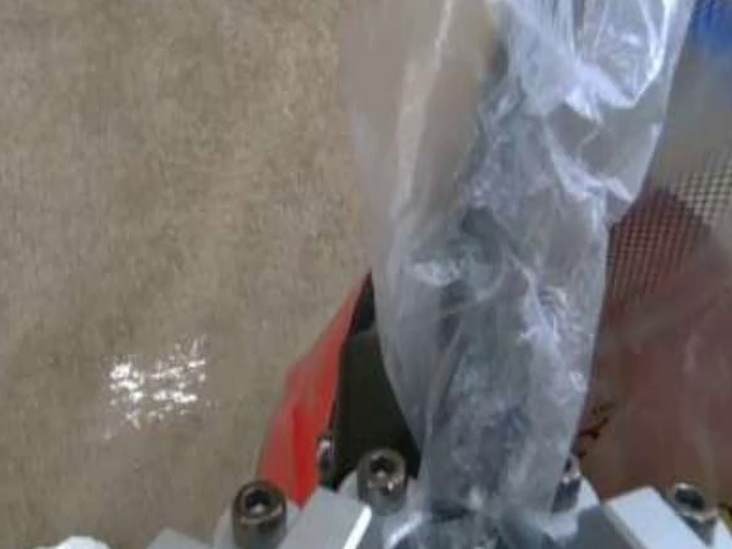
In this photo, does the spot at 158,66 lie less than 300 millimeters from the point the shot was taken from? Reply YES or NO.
NO
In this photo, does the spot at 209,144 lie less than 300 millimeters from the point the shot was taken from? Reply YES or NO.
NO
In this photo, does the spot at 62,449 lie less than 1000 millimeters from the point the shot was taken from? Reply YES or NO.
YES
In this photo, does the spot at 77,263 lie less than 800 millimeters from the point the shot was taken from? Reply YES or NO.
YES
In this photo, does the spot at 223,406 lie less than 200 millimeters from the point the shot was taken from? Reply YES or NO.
NO
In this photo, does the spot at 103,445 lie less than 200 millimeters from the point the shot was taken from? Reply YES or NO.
NO
